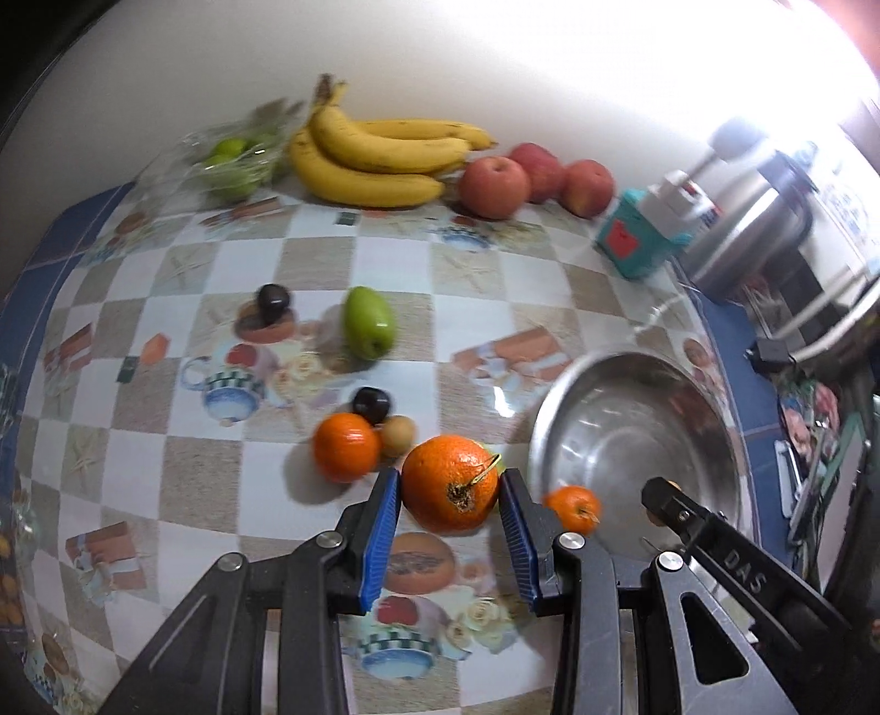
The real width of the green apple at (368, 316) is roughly 3.5 cm.
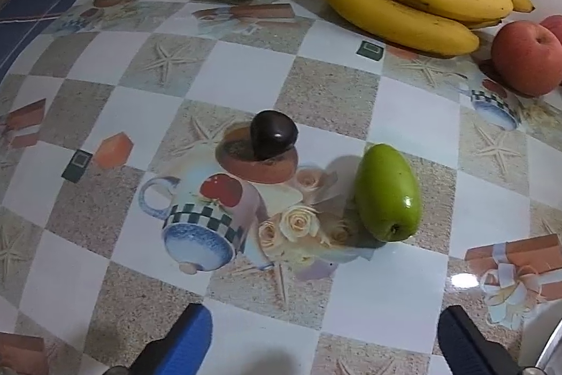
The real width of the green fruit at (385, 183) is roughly 3.5 cm.
